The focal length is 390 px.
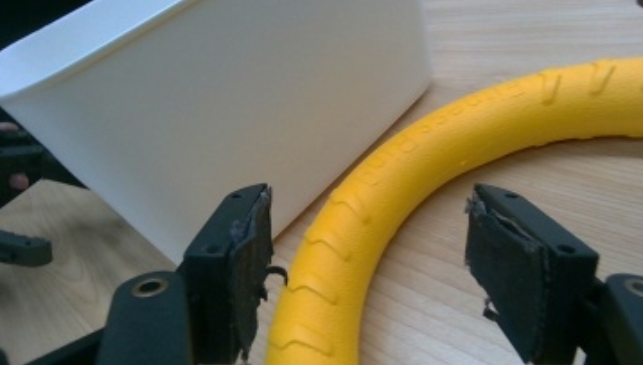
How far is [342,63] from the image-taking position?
23.5cm

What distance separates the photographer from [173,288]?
67 millimetres

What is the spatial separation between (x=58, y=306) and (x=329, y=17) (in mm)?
283

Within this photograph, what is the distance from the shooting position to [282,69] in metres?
0.210

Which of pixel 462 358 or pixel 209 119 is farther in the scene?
pixel 209 119

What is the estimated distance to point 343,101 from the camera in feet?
0.811

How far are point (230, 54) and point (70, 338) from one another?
221 millimetres

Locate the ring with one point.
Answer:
(352, 209)

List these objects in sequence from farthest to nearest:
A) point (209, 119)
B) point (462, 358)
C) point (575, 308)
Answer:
1. point (209, 119)
2. point (462, 358)
3. point (575, 308)

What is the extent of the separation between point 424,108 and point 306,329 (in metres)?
0.203

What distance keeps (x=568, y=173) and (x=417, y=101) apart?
13.2 centimetres

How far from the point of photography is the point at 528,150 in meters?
0.230

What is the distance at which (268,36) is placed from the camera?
197 mm

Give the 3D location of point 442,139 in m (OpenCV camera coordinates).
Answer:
(0.066, -0.024, 0.212)

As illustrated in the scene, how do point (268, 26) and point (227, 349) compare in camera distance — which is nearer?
point (227, 349)

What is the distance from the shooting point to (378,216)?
196mm

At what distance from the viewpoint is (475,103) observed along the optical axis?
0.214 m

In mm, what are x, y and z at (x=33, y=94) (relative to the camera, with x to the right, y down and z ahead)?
(-110, -34, 153)
